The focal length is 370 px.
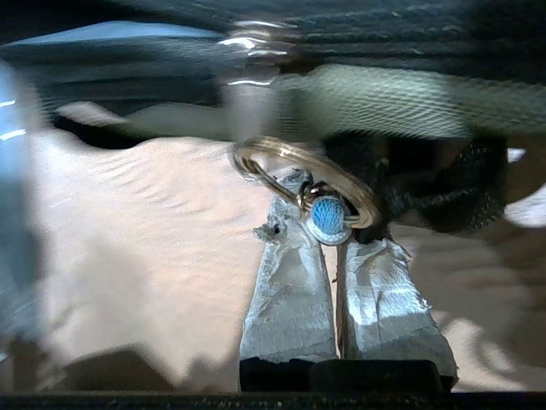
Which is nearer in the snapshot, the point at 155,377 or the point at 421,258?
the point at 421,258

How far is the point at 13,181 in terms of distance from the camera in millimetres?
484

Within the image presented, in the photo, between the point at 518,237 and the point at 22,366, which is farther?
the point at 22,366

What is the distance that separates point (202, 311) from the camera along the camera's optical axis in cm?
33.3

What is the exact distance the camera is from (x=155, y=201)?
13.64 inches

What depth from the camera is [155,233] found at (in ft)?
1.165

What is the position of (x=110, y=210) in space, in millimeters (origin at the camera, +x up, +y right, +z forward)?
(-6, -169, 394)

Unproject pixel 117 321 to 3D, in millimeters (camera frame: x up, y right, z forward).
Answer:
(-130, -173, 422)

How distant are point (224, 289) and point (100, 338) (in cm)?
23.8

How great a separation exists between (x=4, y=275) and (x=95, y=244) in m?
0.184

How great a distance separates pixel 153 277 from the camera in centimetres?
36.8

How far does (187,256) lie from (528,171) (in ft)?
0.865

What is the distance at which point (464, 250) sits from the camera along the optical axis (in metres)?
0.196

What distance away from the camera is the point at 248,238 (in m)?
0.287

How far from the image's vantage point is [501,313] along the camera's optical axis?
19.1cm

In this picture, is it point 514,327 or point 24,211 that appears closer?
point 514,327

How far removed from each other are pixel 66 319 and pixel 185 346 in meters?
0.237

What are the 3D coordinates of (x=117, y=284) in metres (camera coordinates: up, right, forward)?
(-0.087, -0.168, 0.409)

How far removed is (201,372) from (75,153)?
0.271 metres

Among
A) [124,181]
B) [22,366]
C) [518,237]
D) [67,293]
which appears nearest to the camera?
[518,237]

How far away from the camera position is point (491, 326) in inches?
7.65

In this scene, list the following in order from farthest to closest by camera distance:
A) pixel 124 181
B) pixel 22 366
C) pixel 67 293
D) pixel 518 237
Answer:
pixel 22 366, pixel 67 293, pixel 124 181, pixel 518 237

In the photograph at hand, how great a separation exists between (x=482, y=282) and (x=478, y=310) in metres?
0.017
